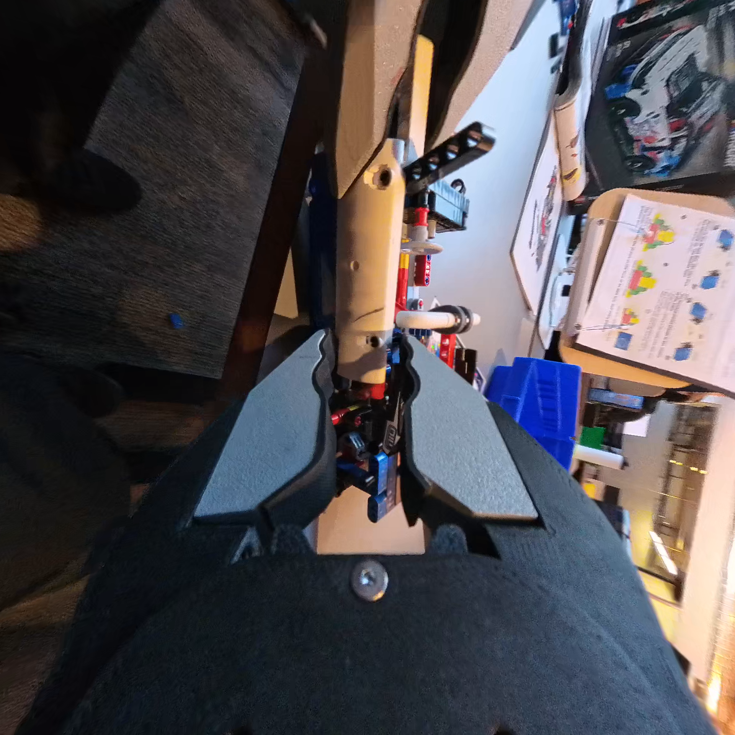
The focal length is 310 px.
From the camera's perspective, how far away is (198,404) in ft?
2.58

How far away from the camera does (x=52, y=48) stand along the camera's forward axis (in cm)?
21.3

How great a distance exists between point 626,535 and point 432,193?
122.0 centimetres

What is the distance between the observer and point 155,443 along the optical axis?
2.394 feet

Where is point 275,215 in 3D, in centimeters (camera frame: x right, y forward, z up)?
(-4.9, 16.3, 8.0)

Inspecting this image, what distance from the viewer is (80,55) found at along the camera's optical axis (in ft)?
0.74

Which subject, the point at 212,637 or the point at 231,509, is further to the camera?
the point at 231,509

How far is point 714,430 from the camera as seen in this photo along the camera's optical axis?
4661 millimetres

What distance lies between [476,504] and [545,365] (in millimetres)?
410

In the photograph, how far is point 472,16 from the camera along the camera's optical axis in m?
0.10

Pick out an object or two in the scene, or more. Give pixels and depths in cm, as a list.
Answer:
- printed instruction page (660, 286): 55.2 cm

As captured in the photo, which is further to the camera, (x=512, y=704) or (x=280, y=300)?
(x=280, y=300)

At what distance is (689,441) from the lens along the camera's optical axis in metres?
4.71

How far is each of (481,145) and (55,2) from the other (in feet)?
0.99

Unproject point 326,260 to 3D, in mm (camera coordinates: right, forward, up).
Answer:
(-20, 150, 52)

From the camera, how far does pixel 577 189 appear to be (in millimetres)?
573

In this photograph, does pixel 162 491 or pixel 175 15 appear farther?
pixel 175 15

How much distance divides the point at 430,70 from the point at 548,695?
163 mm
